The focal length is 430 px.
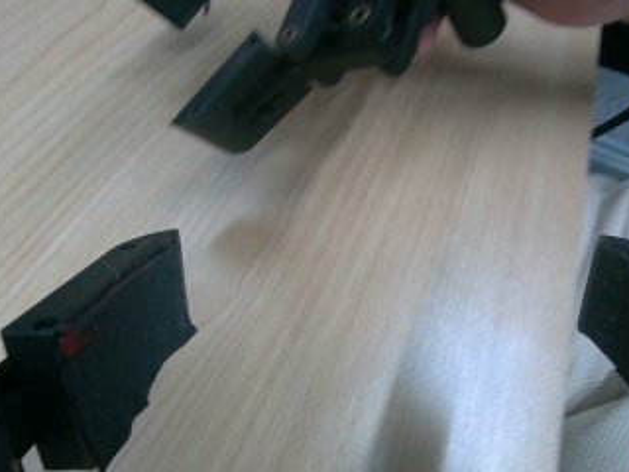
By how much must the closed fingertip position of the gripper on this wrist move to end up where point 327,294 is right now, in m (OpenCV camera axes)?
(-0.013, 0.013, 0.038)

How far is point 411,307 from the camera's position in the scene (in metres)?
0.150

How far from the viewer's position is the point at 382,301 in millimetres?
150

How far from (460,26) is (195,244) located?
0.148m

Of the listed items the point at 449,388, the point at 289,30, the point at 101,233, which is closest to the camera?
the point at 289,30

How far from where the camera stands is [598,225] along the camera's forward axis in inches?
7.73

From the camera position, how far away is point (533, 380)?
13.8cm

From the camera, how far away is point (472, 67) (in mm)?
224

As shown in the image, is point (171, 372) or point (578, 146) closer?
point (171, 372)

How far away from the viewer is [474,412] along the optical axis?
13.2 centimetres

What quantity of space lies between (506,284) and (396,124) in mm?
88

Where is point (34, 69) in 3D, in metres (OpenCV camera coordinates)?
(-0.126, -0.075, 0.201)

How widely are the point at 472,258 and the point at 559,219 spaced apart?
4.7 cm

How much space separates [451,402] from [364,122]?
0.409 ft

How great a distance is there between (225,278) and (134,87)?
0.107 meters

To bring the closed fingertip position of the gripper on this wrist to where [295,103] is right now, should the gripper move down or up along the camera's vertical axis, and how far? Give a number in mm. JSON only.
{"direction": "up", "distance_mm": 50}

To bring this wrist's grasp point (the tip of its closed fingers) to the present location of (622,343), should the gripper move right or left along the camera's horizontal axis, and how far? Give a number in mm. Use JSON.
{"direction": "right", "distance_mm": 42}

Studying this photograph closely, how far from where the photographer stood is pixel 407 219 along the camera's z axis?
0.170m

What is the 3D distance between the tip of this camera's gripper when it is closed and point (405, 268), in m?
0.049

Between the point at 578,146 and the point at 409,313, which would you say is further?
the point at 578,146

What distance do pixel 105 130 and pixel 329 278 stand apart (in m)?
0.115

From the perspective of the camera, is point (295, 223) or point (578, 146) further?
point (578, 146)

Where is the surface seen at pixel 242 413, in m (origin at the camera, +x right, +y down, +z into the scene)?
(-0.021, 0.053, 0.129)

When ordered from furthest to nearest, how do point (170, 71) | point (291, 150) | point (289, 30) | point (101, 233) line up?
point (170, 71), point (291, 150), point (101, 233), point (289, 30)

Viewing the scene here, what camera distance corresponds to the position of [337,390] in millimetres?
134

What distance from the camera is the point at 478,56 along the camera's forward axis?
23.0cm

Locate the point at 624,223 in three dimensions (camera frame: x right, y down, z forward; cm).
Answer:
(14.8, -0.6, 19.3)
